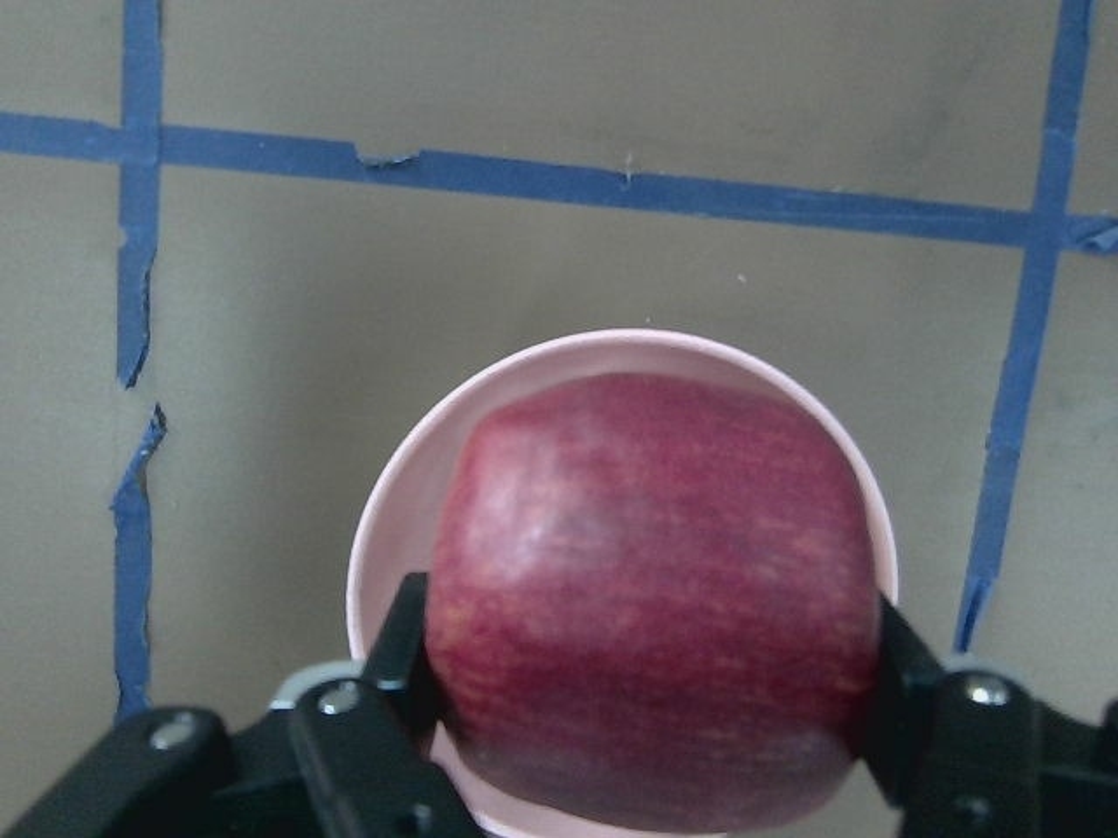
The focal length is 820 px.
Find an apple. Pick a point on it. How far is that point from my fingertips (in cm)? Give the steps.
Where the fingertips would meet: pixel (632, 614), depth ≈ 15.9 cm
Apple: pixel (654, 615), depth ≈ 11.6 cm
Forward = object depth − fingertip depth = 11.6 − 15.9 = -4.3 cm
Right of the fingertips ≈ 0.0 cm
Down from the fingertips ≈ -1.0 cm
Distance = √(forward² + right² + down²) = √((-4.3)² + 0.0² + (-1.0)²) = 4.4 cm
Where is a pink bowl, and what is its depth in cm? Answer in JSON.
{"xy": [397, 528], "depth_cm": 17.6}
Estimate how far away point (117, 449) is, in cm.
21.9
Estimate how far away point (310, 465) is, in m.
0.223
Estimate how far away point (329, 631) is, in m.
0.231
